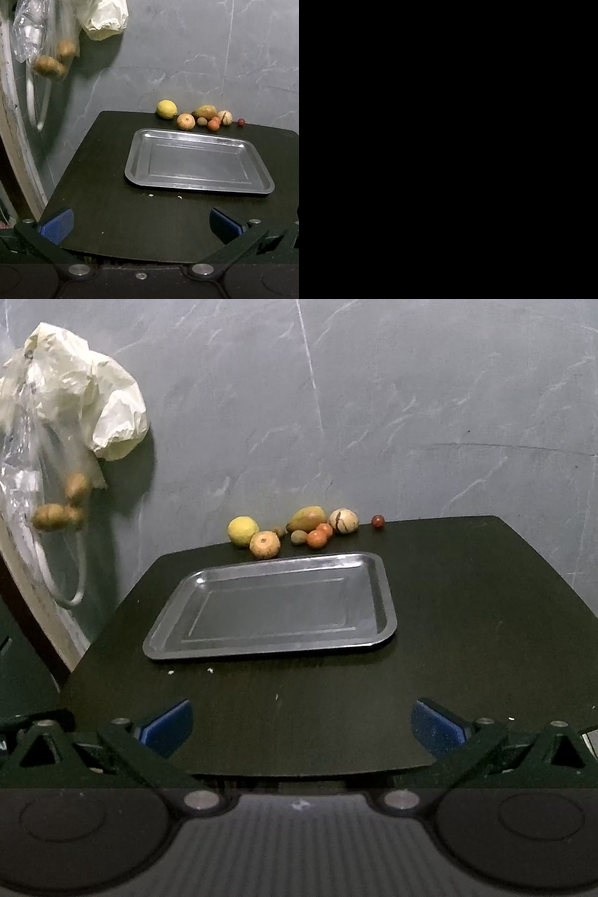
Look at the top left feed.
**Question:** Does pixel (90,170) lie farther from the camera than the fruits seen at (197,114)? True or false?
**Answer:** False

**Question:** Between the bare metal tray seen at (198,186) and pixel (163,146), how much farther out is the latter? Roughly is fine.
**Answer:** ~119 millimetres

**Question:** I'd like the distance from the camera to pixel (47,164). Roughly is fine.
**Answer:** ~794 millimetres

